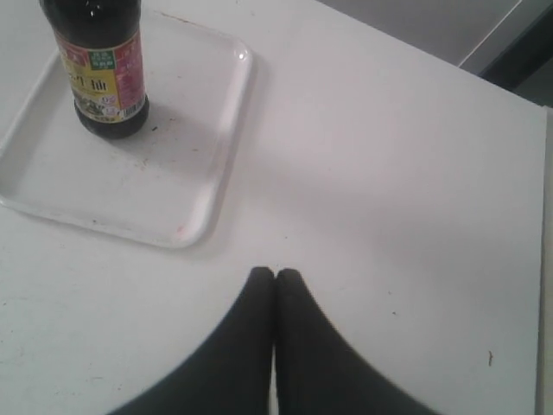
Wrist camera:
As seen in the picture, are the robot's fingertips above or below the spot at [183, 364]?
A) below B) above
B
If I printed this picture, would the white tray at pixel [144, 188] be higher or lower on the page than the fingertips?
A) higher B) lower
A
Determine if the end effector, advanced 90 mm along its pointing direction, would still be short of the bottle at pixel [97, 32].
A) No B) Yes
B
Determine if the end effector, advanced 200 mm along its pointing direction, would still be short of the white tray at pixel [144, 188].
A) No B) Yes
B
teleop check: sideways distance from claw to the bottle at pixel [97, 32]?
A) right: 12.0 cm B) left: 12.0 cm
B
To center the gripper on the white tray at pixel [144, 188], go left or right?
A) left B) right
A
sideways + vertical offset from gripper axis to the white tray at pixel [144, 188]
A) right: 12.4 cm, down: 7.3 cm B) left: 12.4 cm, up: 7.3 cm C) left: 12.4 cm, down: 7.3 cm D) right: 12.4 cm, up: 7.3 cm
C
